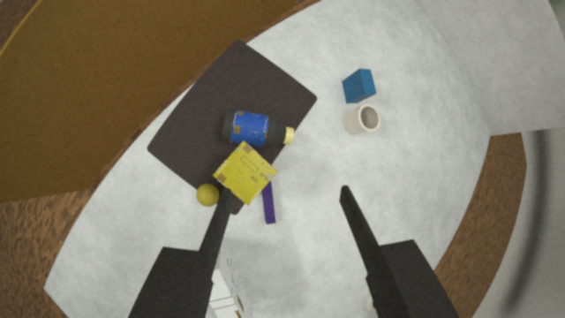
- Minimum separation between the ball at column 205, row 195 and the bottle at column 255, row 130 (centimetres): 7.7 cm
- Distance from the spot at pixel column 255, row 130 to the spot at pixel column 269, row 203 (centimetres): 13.3 cm
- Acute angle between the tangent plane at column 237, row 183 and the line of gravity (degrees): 90 degrees
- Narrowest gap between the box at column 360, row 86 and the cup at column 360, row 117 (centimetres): 1.7 cm
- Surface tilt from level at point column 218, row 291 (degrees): 0 degrees
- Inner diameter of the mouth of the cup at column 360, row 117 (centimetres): 4.6 cm
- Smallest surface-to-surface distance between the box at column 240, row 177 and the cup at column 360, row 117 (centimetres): 19.4 cm
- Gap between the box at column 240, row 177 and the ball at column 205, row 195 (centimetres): 2.3 cm
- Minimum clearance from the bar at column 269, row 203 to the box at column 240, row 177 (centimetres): 1.2 cm
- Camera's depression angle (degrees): 76 degrees
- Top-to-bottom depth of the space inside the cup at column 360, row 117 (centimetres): 5.6 cm
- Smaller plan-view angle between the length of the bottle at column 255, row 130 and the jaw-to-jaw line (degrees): 10 degrees
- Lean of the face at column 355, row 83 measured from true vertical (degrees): 0 degrees
